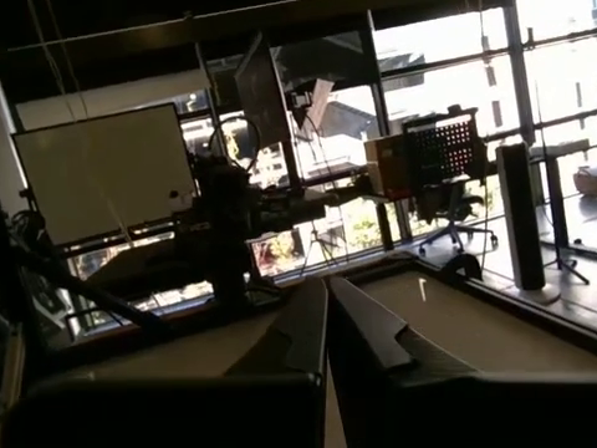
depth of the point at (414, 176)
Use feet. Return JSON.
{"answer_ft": 8.1}
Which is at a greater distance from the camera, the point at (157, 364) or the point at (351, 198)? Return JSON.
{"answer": "point at (351, 198)"}
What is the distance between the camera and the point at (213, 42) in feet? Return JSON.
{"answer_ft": 12.0}
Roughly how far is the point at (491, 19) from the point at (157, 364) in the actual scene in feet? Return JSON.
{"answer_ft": 15.8}
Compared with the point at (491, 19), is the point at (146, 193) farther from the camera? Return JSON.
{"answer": false}
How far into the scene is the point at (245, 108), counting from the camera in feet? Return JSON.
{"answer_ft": 4.9}
